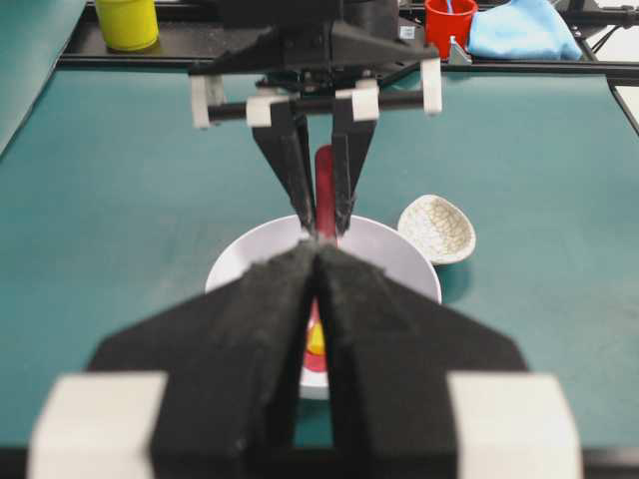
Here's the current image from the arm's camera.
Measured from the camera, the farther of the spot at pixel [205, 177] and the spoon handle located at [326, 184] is the spot at pixel [205, 177].
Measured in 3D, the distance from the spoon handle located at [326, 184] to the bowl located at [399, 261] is 13.0 cm.
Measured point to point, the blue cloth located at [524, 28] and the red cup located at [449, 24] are 9.6 cm apart.
